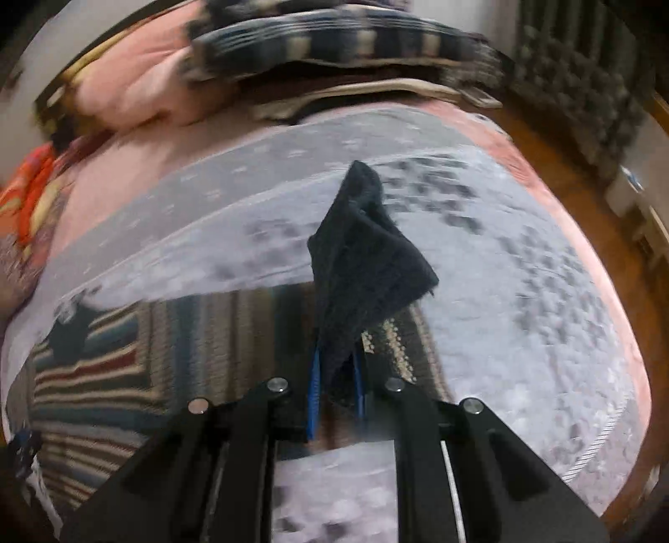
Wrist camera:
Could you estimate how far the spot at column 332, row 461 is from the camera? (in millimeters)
Close to 162 millimeters.

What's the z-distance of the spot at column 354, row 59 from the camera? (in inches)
It's roughly 13.1 inches from the lens.

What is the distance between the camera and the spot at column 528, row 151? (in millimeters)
It's 1079 millimeters away.

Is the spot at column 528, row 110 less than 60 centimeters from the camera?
no

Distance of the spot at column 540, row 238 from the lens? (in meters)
I'd estimate 0.245 meters.

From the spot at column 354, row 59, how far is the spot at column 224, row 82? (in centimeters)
Roughly 30.3 centimeters in a straight line.

